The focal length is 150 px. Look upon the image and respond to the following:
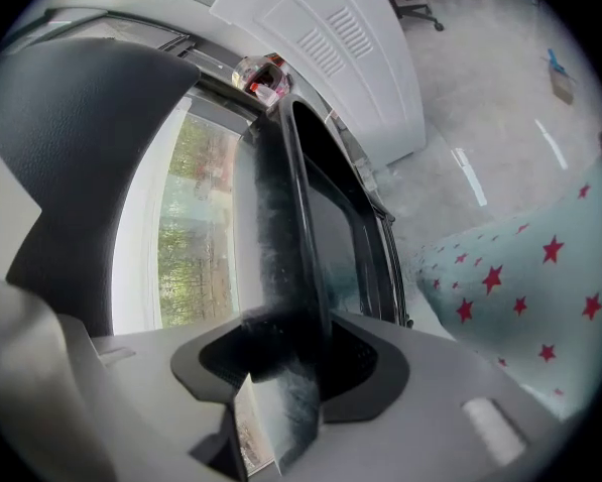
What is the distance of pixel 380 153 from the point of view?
56.8cm

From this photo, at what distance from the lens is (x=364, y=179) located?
0.705 metres

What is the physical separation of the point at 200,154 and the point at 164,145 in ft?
0.501

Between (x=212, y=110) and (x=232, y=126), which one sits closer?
(x=212, y=110)

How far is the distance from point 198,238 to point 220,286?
7.09 inches

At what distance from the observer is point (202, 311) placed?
38.9 centimetres

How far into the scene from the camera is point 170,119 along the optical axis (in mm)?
381

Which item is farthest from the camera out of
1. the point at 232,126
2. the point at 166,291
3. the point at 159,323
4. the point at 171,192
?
the point at 232,126

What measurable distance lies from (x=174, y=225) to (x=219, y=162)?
1.169 ft

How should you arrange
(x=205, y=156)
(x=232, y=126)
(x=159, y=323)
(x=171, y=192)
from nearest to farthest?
1. (x=159, y=323)
2. (x=171, y=192)
3. (x=205, y=156)
4. (x=232, y=126)

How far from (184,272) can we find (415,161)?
3.314 feet

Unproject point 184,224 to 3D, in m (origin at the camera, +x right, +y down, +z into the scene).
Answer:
(-0.375, -0.052, 0.412)

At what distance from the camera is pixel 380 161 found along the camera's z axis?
621mm

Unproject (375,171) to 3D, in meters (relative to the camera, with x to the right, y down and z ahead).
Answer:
(0.375, -0.341, 0.684)

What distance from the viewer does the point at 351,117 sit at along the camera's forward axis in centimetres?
39.2

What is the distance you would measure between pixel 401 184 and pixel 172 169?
0.940 metres

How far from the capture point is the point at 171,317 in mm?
307

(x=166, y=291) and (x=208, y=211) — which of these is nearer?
(x=166, y=291)

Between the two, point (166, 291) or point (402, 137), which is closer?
point (166, 291)

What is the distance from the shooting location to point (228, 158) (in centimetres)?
61.4

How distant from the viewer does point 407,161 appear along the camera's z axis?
0.591 meters

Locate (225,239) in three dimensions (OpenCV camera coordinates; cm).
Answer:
(-28.3, -0.5, 53.3)

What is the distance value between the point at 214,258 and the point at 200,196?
0.784ft
